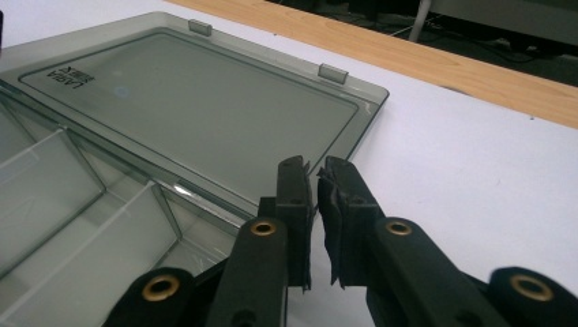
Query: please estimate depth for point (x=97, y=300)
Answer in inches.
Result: Roughly 3.9 inches.
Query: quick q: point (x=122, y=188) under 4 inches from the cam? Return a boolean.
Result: false
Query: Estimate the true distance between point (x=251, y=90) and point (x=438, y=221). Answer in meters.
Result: It's about 0.137 meters.
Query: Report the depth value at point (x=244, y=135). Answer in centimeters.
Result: About 17.1 centimeters.
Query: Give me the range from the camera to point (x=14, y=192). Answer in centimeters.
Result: Approximately 10.8 centimeters.
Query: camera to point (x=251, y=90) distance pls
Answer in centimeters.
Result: 20.0 centimeters, roughly.
